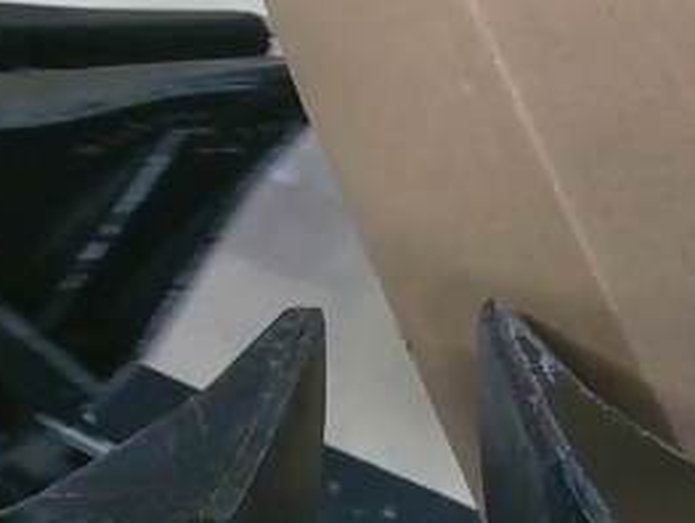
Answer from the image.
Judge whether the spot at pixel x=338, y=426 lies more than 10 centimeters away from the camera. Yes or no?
Yes.
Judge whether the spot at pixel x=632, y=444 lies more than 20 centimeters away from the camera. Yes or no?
No.
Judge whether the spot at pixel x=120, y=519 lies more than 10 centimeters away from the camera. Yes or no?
No.
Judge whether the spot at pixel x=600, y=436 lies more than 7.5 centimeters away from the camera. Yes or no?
Yes.
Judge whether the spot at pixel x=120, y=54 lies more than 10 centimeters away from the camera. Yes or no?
Yes.
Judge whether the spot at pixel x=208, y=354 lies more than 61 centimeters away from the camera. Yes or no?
No.
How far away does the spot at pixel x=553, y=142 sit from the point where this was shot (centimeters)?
13.2 centimeters.
